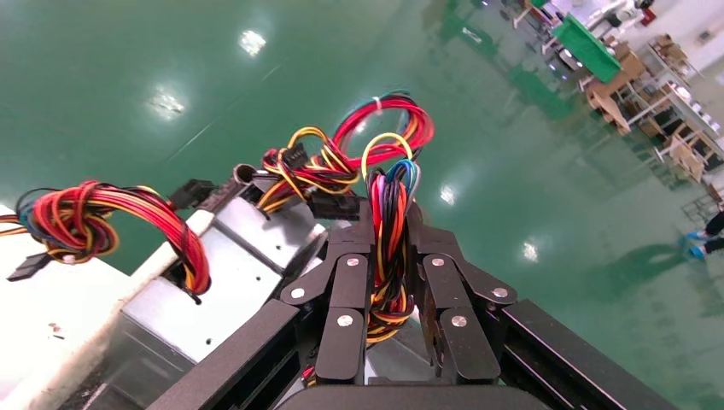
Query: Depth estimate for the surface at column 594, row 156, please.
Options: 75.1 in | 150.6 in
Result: 150.6 in
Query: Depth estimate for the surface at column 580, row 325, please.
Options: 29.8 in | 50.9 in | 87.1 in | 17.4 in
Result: 87.1 in
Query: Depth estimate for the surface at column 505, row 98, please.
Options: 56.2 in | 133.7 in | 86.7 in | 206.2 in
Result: 133.7 in
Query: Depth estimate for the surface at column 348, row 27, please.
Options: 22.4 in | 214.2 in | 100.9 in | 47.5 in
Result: 100.9 in
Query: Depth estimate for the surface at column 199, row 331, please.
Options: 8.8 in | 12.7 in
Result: 8.8 in
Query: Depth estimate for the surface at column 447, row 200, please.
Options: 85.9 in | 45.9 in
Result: 85.9 in
